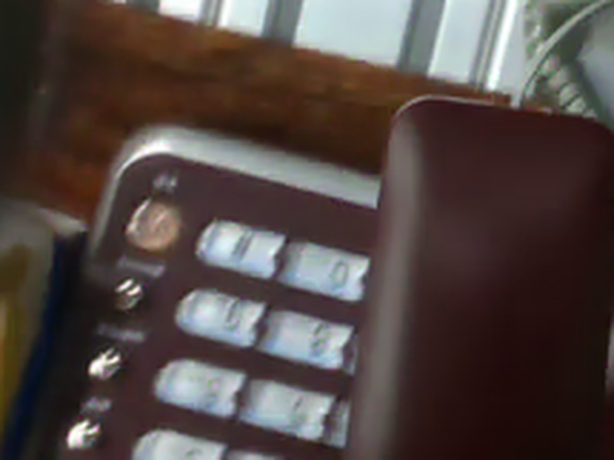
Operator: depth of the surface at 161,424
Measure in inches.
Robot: 13.5 inches.
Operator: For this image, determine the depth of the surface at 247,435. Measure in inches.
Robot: 13.4 inches.
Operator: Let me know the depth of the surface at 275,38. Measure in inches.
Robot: 14.6 inches.
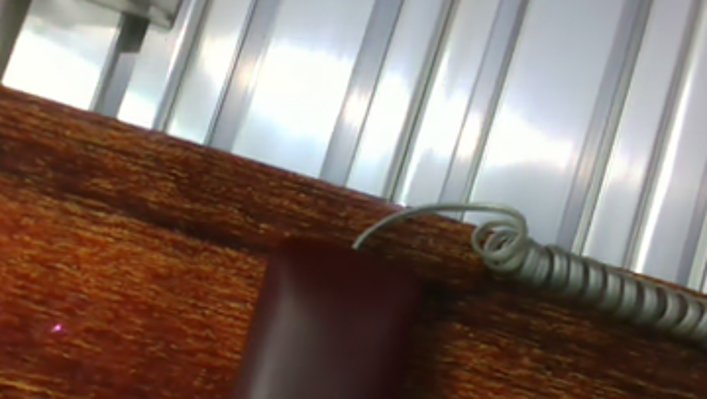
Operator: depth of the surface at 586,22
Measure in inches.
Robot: 12.2 inches.
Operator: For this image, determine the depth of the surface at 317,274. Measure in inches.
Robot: 10.3 inches.
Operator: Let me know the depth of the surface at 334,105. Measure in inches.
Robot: 11.6 inches.
